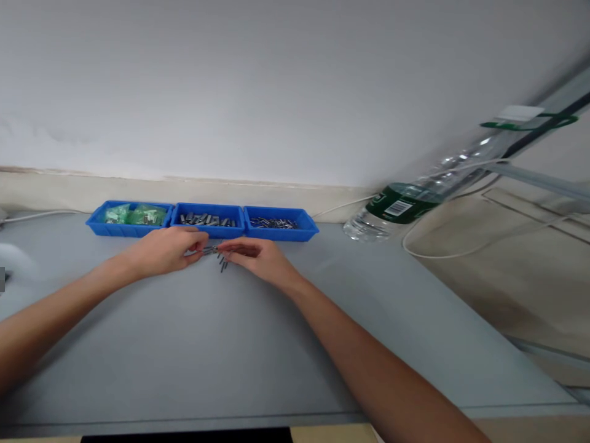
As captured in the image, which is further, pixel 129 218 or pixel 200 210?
pixel 200 210

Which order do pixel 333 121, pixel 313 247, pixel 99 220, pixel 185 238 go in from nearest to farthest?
pixel 185 238
pixel 99 220
pixel 313 247
pixel 333 121

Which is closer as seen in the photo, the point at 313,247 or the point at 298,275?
the point at 298,275

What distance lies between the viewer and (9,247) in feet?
0.725

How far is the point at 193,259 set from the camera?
10.41 inches

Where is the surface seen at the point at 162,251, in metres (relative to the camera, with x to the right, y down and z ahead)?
(-0.154, 0.049, 0.199)

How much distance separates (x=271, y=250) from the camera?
0.302m

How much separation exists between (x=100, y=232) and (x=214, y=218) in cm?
23.5

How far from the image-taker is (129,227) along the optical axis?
28.4cm

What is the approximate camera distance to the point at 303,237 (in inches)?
17.69

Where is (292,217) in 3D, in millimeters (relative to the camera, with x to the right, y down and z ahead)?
(-6, -11, 503)

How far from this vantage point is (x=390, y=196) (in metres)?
0.461

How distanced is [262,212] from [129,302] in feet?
1.117

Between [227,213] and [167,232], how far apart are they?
7.96 inches

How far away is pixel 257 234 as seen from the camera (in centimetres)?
42.3

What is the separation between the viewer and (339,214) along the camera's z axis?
554 mm

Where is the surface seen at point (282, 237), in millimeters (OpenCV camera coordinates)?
(-27, 46, 439)

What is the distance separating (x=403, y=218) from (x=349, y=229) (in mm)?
117

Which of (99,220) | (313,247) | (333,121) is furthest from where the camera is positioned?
(333,121)

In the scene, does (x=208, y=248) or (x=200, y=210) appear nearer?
(x=208, y=248)

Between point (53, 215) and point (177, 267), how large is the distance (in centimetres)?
37.1

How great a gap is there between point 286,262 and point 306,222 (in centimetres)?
18.6

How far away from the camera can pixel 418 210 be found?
462 millimetres
